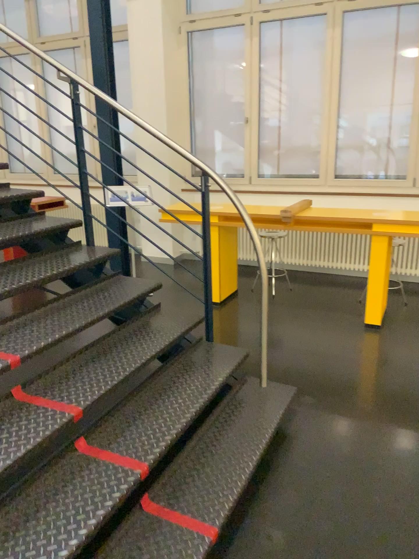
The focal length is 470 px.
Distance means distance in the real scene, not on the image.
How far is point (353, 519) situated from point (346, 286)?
10.2ft

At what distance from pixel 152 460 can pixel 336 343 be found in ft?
6.58

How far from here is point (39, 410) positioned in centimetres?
178

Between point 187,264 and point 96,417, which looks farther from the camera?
point 187,264

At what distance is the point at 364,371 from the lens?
10.0ft

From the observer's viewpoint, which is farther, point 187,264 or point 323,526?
point 187,264

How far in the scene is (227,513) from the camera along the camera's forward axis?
1.88 m

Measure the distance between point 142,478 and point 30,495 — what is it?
0.38 metres

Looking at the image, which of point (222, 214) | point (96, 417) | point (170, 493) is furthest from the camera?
point (222, 214)

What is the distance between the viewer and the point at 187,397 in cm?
220

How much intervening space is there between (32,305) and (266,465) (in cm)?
139

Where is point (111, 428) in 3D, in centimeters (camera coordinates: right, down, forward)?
(-41, 66, 198)

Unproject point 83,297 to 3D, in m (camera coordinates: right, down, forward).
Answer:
(-0.68, 0.13, 2.53)

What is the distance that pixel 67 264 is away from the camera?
2.63 metres

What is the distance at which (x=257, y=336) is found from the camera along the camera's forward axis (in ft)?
11.8

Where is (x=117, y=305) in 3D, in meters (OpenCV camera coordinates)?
(-0.50, 0.18, 2.54)

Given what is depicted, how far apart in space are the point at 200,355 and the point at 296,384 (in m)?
0.71

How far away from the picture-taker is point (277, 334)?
3688 mm

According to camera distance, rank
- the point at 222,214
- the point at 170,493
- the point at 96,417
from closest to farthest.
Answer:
the point at 170,493 < the point at 96,417 < the point at 222,214

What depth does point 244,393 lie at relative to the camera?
261 centimetres

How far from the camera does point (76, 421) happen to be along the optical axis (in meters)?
2.09

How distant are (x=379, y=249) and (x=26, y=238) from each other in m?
2.54
